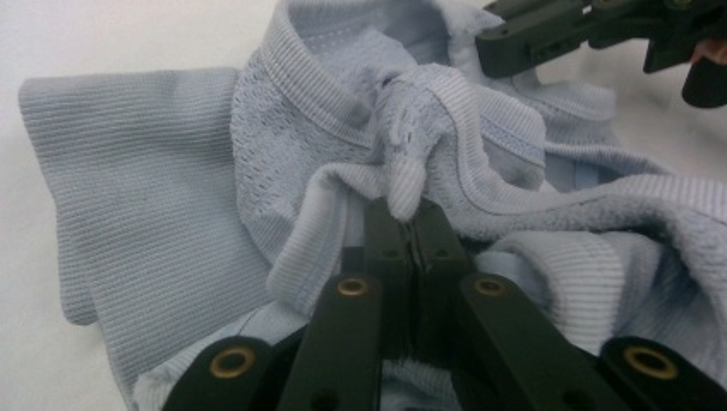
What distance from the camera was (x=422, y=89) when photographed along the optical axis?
98mm

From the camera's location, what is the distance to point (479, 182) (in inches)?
4.19

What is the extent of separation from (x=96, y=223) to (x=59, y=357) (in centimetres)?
5.0

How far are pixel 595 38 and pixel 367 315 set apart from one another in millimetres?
153

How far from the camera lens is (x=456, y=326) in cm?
7.7

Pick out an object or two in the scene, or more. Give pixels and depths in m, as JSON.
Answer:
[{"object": "pale blue garment", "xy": [258, 172], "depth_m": 0.110}]

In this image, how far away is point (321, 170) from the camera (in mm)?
106

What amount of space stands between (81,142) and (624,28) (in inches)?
7.21

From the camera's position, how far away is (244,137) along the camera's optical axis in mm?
111

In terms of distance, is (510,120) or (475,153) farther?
(510,120)

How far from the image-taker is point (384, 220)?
0.309ft

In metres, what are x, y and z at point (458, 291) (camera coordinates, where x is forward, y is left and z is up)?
(0.072, -0.018, -0.017)

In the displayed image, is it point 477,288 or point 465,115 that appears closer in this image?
point 477,288

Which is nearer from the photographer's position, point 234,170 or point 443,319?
point 443,319

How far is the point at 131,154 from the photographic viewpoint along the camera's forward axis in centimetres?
9.8

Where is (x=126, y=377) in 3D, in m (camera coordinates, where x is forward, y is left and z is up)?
(0.086, 0.055, -0.040)

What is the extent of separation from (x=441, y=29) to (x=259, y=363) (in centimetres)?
15.3

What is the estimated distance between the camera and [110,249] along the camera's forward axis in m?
0.090
